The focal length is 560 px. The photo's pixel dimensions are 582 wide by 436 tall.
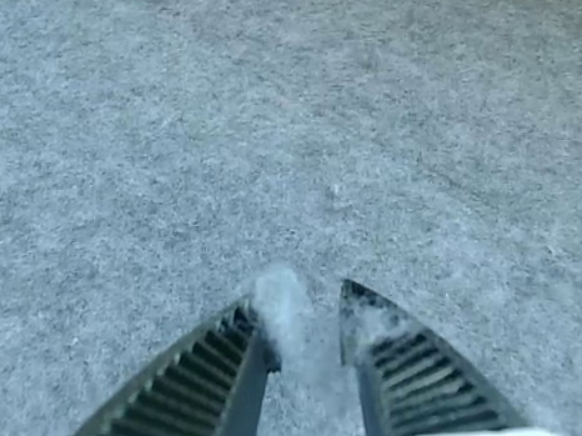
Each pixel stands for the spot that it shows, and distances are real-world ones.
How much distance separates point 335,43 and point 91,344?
18.2cm

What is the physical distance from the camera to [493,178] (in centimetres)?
23.0

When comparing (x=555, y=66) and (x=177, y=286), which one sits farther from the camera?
(x=555, y=66)

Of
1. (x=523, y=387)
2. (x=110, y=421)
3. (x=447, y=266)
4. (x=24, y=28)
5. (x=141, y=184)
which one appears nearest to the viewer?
(x=110, y=421)

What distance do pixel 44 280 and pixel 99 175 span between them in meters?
0.052

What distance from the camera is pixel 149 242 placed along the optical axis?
226 millimetres

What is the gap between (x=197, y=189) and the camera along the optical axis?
0.787ft

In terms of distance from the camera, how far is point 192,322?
20.5 cm

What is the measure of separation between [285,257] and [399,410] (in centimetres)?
12.7

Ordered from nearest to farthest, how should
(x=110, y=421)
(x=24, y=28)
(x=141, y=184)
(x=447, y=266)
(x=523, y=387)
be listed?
1. (x=110, y=421)
2. (x=523, y=387)
3. (x=447, y=266)
4. (x=141, y=184)
5. (x=24, y=28)

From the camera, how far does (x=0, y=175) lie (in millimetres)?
253

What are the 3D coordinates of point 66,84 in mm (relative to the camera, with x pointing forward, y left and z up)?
(284, 111, 66)

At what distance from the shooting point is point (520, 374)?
185 mm

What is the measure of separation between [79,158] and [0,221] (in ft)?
0.137

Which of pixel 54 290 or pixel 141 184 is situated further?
pixel 141 184

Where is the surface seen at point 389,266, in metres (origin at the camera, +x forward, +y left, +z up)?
(0.211, -0.037, -0.018)

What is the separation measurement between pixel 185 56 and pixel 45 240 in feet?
0.383

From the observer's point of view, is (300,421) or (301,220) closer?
(300,421)

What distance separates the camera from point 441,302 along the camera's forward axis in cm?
20.1

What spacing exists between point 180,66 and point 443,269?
0.166m

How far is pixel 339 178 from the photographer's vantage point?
0.777ft

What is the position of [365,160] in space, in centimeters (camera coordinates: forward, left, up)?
(24.1, -3.2, 2.5)

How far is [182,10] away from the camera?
31.1 cm
